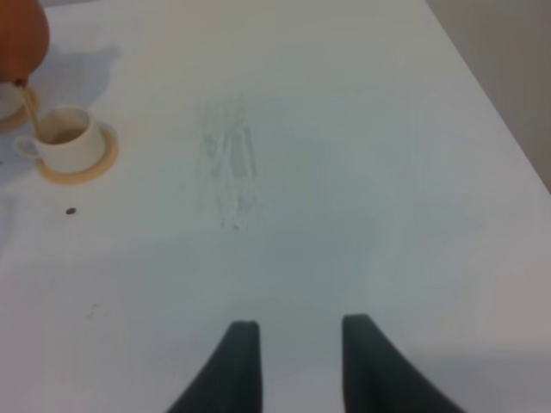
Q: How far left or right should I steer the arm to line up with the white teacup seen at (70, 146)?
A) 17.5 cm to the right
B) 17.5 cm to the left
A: B
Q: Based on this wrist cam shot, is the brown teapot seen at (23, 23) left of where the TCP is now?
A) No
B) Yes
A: B
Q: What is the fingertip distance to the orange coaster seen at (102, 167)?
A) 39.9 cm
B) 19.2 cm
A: A
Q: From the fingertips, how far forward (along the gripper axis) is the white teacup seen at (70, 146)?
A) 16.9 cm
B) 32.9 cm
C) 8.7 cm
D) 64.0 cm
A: B
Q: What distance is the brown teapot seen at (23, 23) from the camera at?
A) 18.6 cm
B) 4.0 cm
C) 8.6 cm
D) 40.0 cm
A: D
